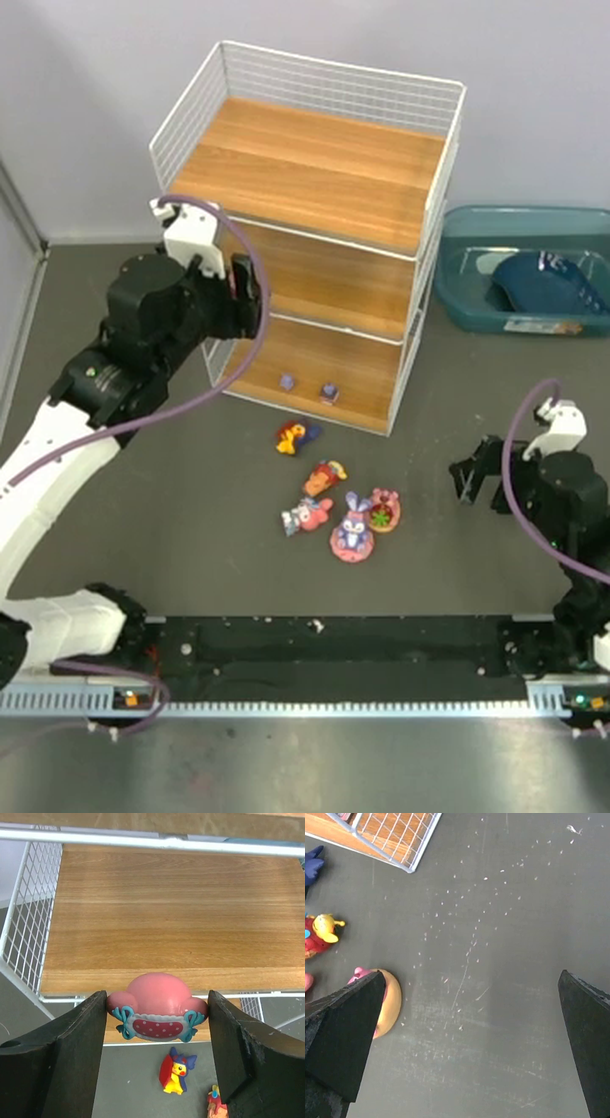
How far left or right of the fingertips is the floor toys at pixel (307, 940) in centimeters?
Left 16.0 cm.

